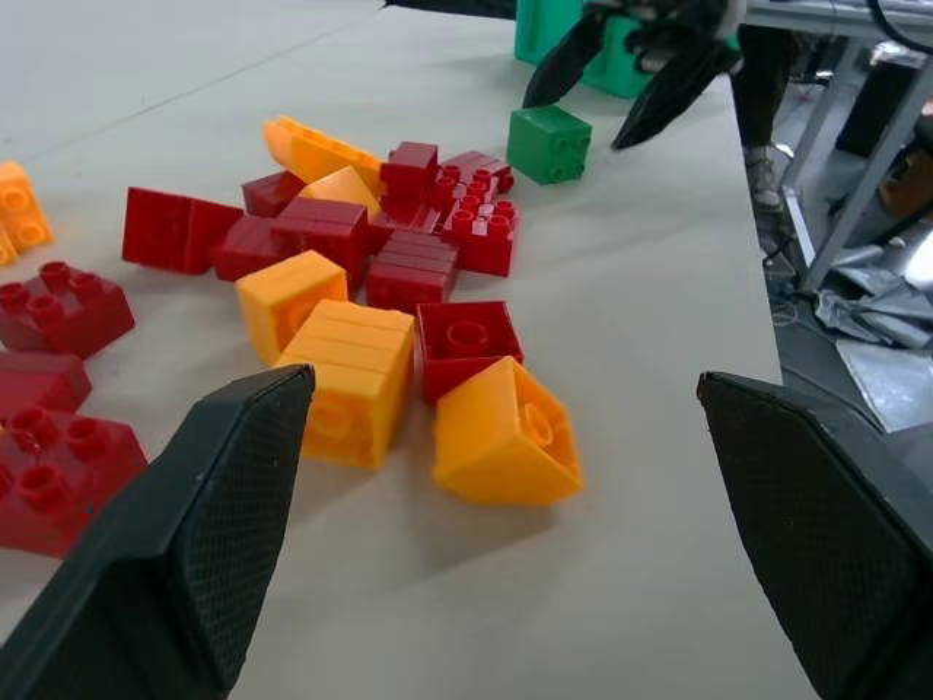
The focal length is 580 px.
Hey, the place where the green block at pixel (548,142) is: how would the orange brick at pixel (506,452) have to move to get there, in the camera's left/right, up/down and forward/back? A rough figure will do.

Right: 3 centimetres, then up: 14 centimetres, then forward: 17 centimetres.

Given a 11 centimetres finger opening, is the green block at pixel (548,142) too wide?

No.

Is the orange brick at pixel (506,452) more than 6 centimetres in width?

No.

